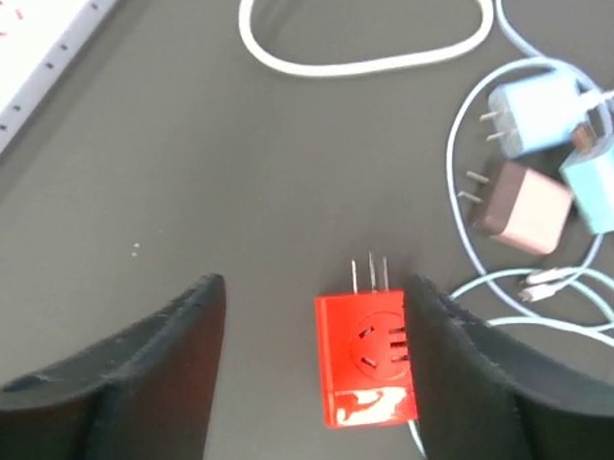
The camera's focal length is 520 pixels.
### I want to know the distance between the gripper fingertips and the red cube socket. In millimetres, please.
approximately 104 mm

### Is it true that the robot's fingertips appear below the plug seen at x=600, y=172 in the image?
yes

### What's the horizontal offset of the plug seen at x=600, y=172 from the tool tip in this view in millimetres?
150 mm right

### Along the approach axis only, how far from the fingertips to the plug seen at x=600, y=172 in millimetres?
approximately 114 mm

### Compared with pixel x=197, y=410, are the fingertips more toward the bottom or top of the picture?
top

